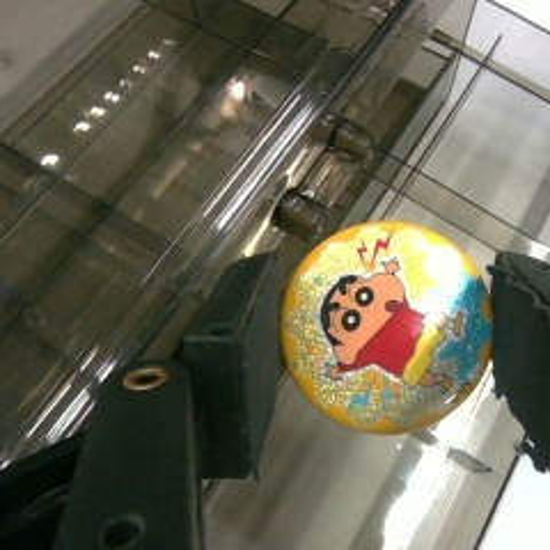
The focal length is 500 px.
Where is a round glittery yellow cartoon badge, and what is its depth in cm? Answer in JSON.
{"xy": [383, 305], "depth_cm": 8.7}
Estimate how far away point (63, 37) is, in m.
0.246
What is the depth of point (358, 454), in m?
0.183
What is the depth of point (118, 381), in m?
0.069
